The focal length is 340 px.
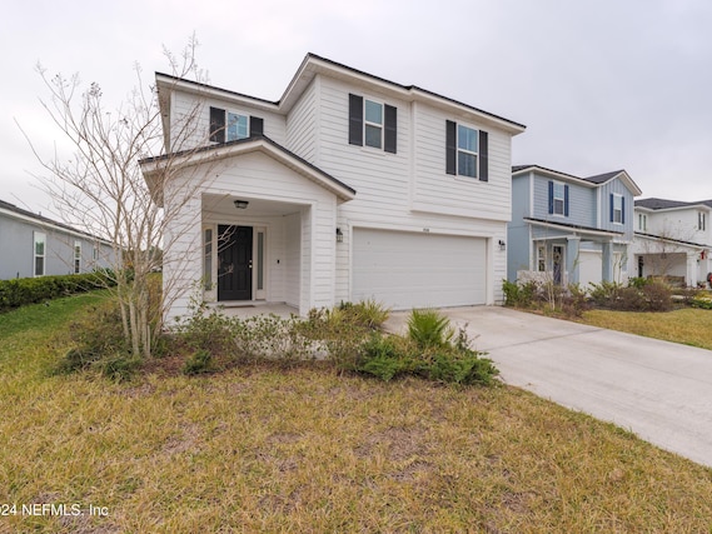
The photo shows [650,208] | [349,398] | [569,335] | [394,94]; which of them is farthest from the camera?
[650,208]

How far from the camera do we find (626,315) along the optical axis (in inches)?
383

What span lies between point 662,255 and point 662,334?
15004 mm

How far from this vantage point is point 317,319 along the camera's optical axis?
638 centimetres

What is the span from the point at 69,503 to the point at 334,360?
2987 millimetres

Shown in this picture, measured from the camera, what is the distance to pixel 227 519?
2.06m

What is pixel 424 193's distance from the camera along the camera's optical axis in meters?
9.66

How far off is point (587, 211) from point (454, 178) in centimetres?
1121

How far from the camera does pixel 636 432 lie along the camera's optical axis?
3.17 metres

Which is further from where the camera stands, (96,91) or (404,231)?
(404,231)

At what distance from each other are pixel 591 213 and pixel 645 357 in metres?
14.2

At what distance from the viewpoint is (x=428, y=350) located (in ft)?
15.4

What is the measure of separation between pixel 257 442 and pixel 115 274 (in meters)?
3.32

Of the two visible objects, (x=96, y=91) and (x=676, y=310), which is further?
(x=676, y=310)

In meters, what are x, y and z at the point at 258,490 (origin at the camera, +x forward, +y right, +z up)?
(2.29, -0.65, -1.50)

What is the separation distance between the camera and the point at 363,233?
9173 millimetres

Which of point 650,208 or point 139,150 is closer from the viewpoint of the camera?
point 139,150

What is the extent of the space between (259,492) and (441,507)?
3.93ft

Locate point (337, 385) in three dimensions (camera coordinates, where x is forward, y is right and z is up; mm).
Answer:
(4217, -222, -1481)

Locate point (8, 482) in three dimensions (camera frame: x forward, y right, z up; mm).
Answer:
(2406, -2342, -1455)

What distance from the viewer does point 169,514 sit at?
2.11 meters

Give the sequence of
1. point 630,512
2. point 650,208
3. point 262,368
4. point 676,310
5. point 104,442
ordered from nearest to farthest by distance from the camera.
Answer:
point 630,512 → point 104,442 → point 262,368 → point 676,310 → point 650,208

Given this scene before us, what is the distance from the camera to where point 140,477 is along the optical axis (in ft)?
8.05
